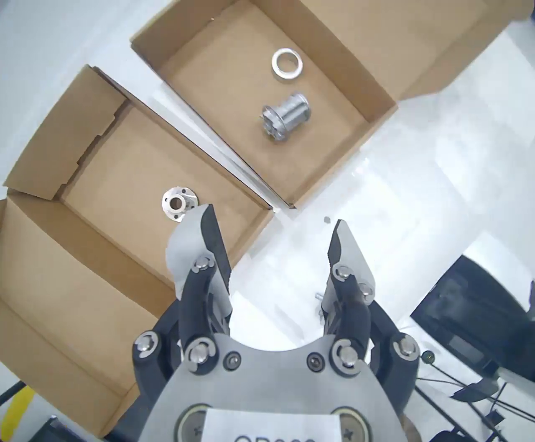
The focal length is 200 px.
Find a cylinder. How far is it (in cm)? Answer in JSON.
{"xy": [285, 117], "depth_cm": 27.8}
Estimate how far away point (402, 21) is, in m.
0.246
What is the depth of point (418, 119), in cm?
33.6
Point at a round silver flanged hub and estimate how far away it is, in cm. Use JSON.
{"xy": [179, 204], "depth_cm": 31.9}
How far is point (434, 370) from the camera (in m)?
0.668
